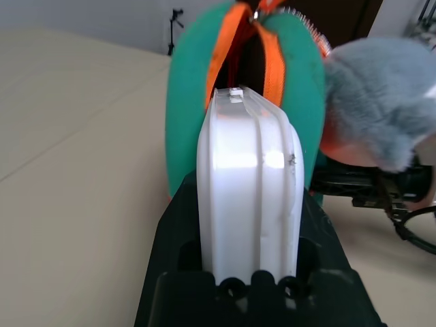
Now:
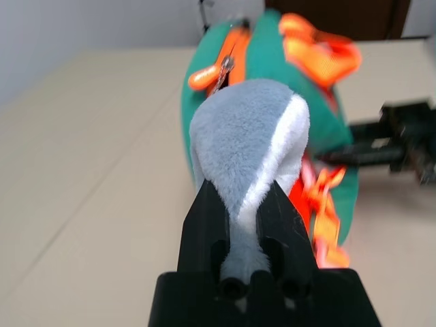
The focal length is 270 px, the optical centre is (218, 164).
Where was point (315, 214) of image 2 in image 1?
hidden
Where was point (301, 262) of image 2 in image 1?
on the gripper
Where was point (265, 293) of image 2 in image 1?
on the gripper
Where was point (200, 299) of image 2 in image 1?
on the gripper
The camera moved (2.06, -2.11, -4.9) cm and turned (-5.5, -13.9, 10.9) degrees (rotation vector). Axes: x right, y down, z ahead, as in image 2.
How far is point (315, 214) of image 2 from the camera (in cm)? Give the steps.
In image 1: hidden, so can't triangulate
Depth by eye ~ 26.4 cm
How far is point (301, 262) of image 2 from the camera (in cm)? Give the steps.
In image 1: it moves with the camera, so can't triangulate
Depth by eye ~ 7.4 cm
